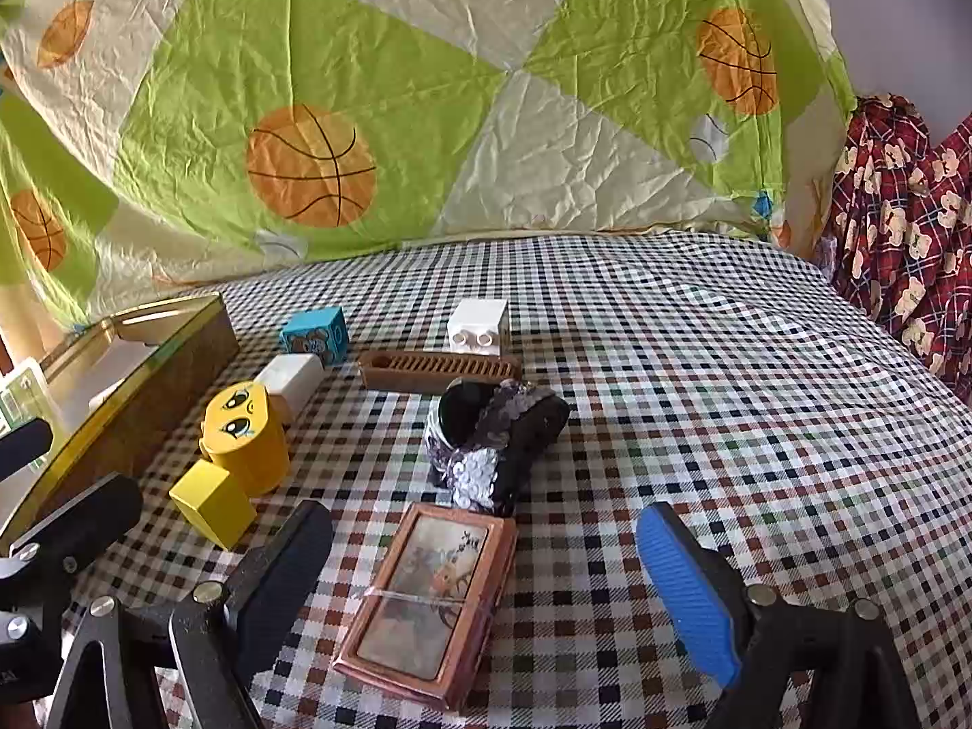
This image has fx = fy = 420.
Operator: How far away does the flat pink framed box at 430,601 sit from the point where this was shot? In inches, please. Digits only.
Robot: 4.7
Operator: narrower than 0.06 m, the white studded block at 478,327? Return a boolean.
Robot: true
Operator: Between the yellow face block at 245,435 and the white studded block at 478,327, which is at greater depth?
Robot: white studded block
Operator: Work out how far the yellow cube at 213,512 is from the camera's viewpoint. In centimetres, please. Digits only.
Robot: 14.5
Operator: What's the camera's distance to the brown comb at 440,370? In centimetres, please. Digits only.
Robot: 23.7
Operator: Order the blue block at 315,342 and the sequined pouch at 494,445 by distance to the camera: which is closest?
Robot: sequined pouch
